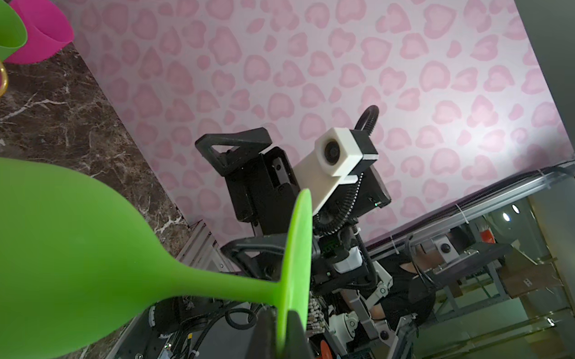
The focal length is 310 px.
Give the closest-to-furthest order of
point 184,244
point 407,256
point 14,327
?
1. point 14,327
2. point 184,244
3. point 407,256

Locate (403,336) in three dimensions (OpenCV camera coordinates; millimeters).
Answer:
(274, 344, 769)

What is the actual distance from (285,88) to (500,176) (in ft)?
1.908

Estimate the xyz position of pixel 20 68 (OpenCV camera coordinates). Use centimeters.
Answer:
(-51.3, -20.0, 55.2)

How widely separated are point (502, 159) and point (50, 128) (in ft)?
3.330

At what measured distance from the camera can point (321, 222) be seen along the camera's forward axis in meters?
0.366

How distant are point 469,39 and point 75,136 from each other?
897mm

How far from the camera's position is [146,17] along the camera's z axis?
74.2 cm

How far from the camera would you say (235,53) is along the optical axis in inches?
29.94

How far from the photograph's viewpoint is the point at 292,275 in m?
0.101

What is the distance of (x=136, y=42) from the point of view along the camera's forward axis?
0.765 metres

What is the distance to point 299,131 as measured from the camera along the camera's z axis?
2.679 feet

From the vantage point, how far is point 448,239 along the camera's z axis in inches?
32.79

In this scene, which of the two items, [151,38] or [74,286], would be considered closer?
[74,286]

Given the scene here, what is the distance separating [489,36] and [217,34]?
65.1 cm

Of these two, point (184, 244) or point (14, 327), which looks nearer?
point (14, 327)

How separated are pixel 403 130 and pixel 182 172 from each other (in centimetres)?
61.9

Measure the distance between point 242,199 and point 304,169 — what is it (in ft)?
0.235

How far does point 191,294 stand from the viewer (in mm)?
121

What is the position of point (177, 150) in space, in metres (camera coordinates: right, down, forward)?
(-0.319, -0.080, 0.861)

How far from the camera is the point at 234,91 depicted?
2.608ft

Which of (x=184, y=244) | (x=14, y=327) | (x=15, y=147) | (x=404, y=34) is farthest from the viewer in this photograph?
(x=184, y=244)

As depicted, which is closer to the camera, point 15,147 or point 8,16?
point 8,16
